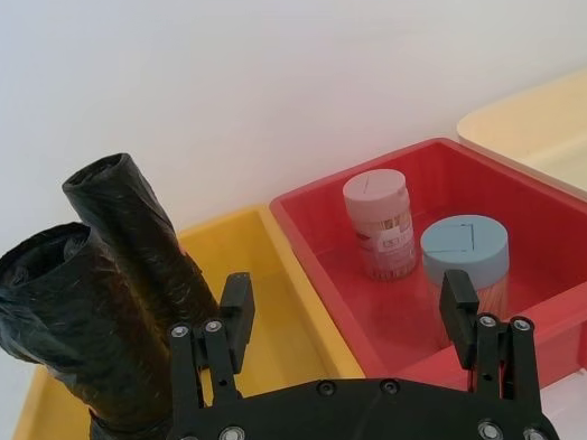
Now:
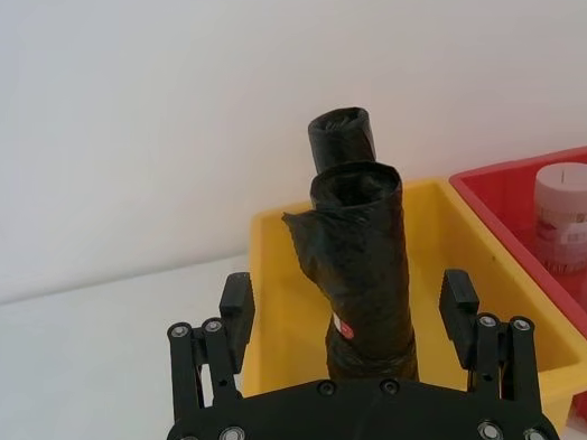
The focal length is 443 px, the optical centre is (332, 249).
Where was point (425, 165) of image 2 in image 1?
[252, 192]
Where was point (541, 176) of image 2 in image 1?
[346, 189]
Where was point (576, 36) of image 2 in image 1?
[366, 48]
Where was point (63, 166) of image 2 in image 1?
out of view
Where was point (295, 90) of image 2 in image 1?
[88, 138]
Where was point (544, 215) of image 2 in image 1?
[358, 226]
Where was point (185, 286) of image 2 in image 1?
[14, 365]
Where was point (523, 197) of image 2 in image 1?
hidden
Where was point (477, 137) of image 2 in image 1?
[297, 156]
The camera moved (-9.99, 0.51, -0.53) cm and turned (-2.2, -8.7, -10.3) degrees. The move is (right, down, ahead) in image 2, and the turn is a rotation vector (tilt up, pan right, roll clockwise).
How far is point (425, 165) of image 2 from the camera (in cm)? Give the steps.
Match in image 1: (252, 192)
Lens distortion: small
With the camera's turn undone = (252, 192) rotated by (2.2, 8.7, 10.3) degrees = (332, 168)
Shift in x = 332 - 425 = -93 px
Pixels from centre = 332 - 332 = 0 px
Depth = (focal length × move right - pixels from centre × move ahead) / shift = (443 × (-9.99) - 0 × (-0.53)) / (-93) = (-4425.57 - 0) / (-93) = -4425.57 / (-93) = 47.6 cm
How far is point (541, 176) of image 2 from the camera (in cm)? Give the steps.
Match in image 1: (346, 189)
Lens distortion: small
With the camera's turn undone = (346, 189) rotated by (2.2, 8.7, 10.3) degrees = (427, 180)
Shift in x = 427 - 541 = -114 px
Pixels from centre = 427 - 332 = 95 px
Depth = (focal length × move right - pixels from centre × move ahead) / shift = (443 × (-9.99) - 95 × (-0.53)) / (-114) = (-4425.57 - (-50.35)) / (-114) = -4375.22 / (-114) = 38.4 cm
